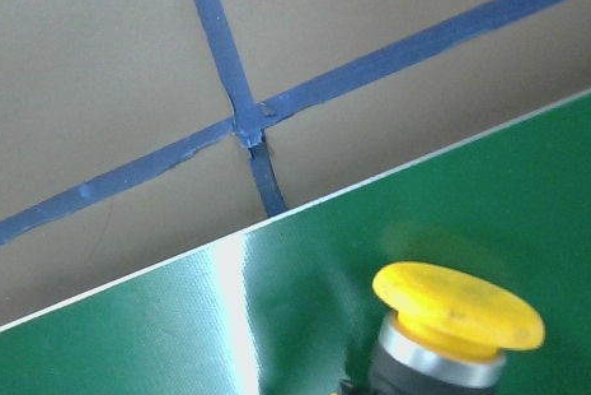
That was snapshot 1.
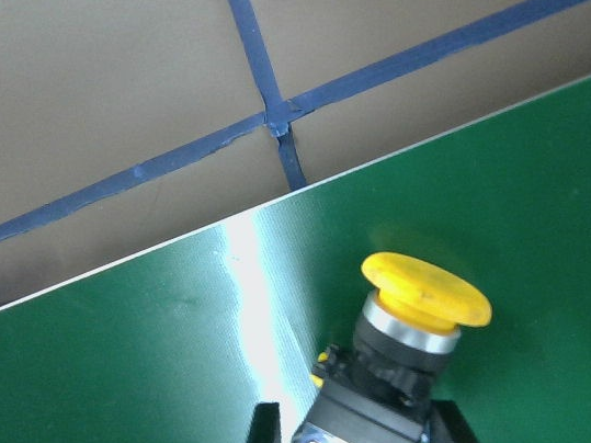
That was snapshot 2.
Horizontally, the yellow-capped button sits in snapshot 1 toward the right.
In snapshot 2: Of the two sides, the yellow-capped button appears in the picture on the right.
